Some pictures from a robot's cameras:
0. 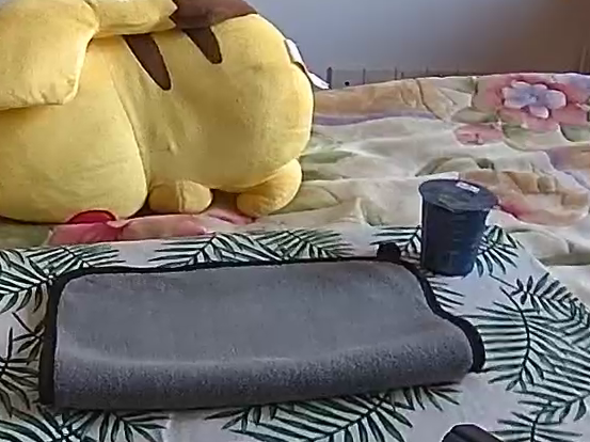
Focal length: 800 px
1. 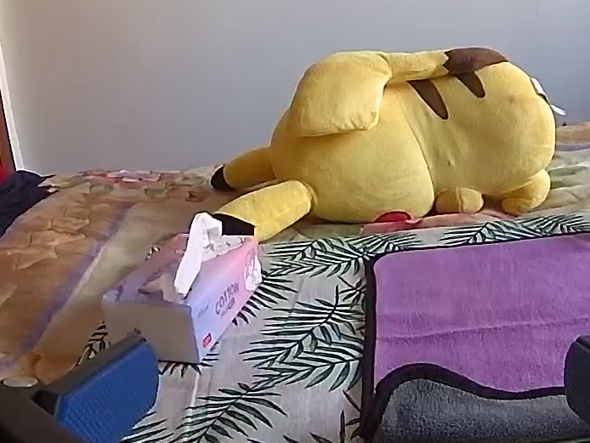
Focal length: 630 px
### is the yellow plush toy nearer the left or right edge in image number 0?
left

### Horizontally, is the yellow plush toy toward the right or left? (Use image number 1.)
right

